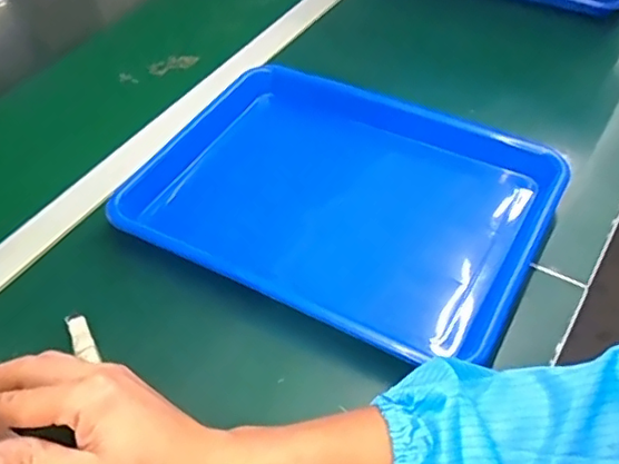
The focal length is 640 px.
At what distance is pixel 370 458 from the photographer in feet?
1.13

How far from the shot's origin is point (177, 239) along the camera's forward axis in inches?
20.25

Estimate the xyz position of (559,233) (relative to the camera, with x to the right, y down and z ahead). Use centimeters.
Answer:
(22.0, 0.1, 56.2)

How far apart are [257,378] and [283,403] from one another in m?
0.03

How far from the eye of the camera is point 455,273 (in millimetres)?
508

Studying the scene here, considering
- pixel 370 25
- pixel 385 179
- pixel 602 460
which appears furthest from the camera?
pixel 370 25

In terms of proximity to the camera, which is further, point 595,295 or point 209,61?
point 595,295

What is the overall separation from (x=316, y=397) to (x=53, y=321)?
21.7 cm

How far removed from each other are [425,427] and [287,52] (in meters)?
0.66

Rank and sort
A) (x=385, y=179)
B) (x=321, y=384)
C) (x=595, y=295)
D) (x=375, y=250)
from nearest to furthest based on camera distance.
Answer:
(x=321, y=384) < (x=375, y=250) < (x=385, y=179) < (x=595, y=295)

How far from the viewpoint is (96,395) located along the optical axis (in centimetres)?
33.7

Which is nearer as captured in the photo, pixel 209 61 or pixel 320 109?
pixel 320 109

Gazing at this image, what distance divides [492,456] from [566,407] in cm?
4.7

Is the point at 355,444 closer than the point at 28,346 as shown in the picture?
Yes

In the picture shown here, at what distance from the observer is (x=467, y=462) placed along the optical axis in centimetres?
33.1

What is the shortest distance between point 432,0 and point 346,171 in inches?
14.08

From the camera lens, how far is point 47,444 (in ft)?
1.11

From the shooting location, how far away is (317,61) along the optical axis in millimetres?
889

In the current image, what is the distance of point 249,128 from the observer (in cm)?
62.5

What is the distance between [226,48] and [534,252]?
0.55 metres

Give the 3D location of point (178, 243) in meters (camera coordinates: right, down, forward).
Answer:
(-0.103, 0.009, 0.509)

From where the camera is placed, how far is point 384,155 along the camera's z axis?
60.7cm

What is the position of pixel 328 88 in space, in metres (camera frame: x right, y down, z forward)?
(0.019, -0.143, 0.641)
